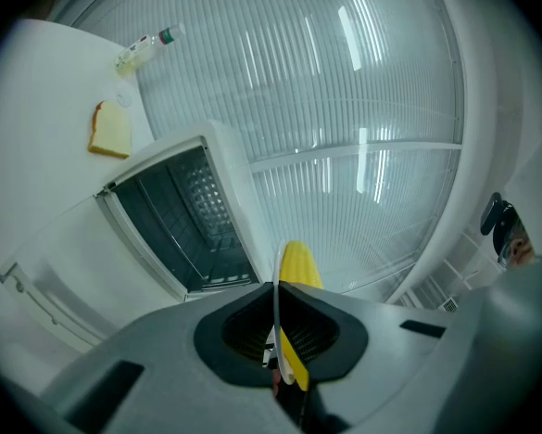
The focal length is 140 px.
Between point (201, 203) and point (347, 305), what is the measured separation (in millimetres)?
499

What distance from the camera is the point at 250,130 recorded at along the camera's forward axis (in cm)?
38.1

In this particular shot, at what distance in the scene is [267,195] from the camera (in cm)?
50.6

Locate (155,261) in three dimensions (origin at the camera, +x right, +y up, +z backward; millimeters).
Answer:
(-262, -103, -257)

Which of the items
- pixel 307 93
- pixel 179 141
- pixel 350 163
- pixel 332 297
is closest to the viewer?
pixel 332 297

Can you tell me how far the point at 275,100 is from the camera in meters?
0.34

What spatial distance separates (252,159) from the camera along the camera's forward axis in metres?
0.43

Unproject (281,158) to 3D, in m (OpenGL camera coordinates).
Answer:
(0.033, 0.191, -0.432)

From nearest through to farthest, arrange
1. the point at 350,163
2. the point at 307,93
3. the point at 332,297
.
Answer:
the point at 332,297
the point at 307,93
the point at 350,163

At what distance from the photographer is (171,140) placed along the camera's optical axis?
0.495 feet

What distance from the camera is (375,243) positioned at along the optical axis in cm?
72.9

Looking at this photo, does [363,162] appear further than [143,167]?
Yes

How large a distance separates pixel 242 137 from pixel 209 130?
279 mm

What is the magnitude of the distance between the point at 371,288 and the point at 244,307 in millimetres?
1583

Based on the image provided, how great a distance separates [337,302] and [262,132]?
44.7cm

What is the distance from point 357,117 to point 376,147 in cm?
14.9

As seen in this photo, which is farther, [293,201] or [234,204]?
[293,201]

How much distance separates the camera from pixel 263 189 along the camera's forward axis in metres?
0.49

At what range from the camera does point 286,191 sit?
0.51 metres

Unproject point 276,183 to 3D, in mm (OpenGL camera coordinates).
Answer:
(20, 120, -485)

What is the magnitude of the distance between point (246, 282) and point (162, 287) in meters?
0.21

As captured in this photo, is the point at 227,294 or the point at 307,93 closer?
the point at 227,294

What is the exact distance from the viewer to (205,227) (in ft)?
1.66
